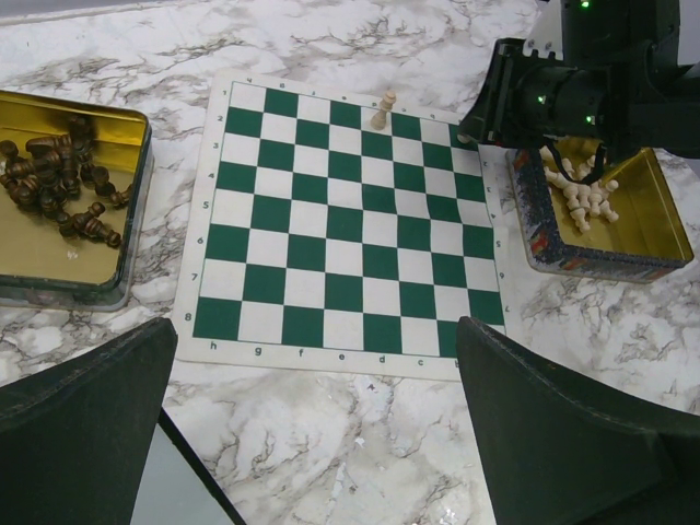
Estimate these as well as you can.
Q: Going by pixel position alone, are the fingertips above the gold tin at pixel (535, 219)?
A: No.
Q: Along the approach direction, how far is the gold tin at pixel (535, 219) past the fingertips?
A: 29 cm.
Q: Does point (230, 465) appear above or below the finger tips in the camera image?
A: Below.
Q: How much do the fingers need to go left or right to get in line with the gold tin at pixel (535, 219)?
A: Right by 22 cm.
